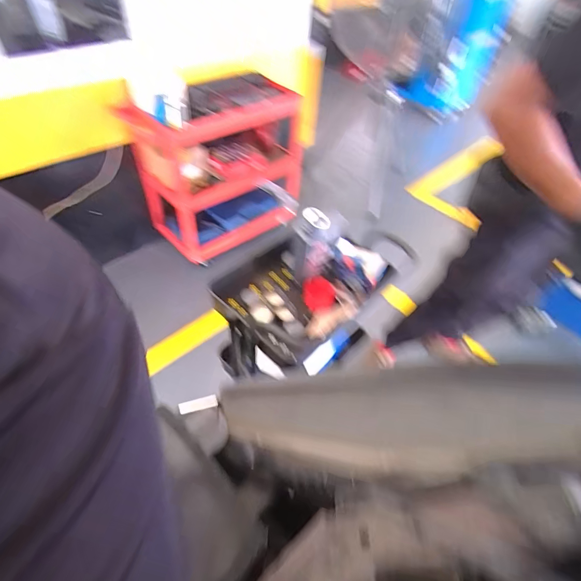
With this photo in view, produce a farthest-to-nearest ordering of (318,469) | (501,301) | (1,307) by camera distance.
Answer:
1. (501,301)
2. (318,469)
3. (1,307)

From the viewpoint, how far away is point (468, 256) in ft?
3.50

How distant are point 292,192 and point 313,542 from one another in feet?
6.36

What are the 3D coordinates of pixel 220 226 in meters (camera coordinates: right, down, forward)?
(-0.379, -0.351, 1.886)

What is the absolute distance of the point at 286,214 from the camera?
2.13m

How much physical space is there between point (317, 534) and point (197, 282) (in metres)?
1.67

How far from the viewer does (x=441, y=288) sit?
118.2cm

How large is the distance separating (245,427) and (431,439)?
201mm

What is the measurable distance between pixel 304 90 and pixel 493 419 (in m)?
2.61

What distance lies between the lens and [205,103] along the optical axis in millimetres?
1525

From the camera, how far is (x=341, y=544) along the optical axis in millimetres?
312

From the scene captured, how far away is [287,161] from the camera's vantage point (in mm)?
1949

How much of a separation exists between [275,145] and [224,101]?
0.44 m

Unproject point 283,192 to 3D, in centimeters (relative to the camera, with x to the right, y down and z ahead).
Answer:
(-4.1, -58.3, 205.5)

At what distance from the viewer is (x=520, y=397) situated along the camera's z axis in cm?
38.4

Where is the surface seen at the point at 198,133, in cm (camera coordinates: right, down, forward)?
(-38.1, -64.8, 142.7)

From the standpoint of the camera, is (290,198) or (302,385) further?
(290,198)

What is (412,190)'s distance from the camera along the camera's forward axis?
2.52m

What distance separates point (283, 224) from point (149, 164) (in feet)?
2.68

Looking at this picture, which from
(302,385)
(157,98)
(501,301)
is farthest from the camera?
(157,98)

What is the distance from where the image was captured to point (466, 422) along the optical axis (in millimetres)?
376

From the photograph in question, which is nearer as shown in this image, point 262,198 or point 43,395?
point 43,395

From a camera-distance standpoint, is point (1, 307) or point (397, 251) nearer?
point (1, 307)
